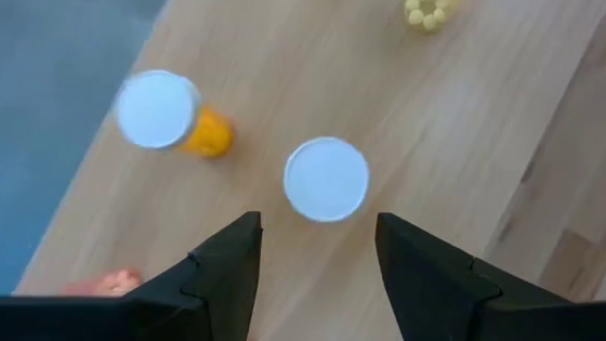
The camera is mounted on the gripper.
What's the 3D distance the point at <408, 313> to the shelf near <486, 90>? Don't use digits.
Five inches.
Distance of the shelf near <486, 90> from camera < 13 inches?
Yes.
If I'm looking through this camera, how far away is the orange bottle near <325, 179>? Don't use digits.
Four inches.
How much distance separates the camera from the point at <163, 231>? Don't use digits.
Seven inches.
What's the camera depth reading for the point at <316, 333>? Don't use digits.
Seven inches.
